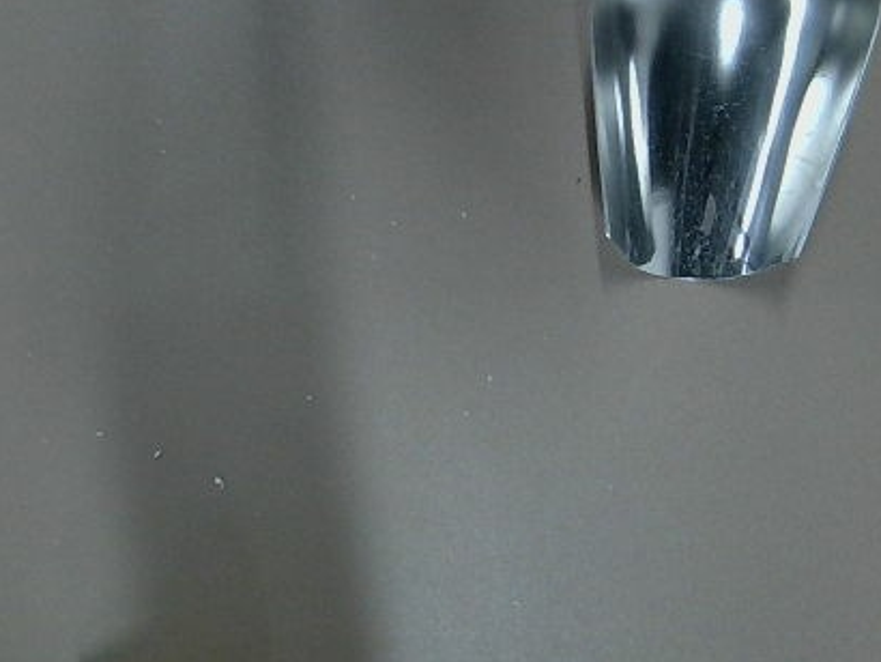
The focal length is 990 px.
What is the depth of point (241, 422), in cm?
38.8
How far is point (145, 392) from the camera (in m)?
0.391
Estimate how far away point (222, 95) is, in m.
0.388
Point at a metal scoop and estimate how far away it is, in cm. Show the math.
Location: (738, 11)
Edges: (594, 8), (879, 8)
Size in pixels = 879 − 594 = 285 px
Physical size ≈ 9.4 cm
Distance from the camera = focal length × physical size ÷ size in pixels = 990 × 9.4 ÷ 285 = 32.7 cm
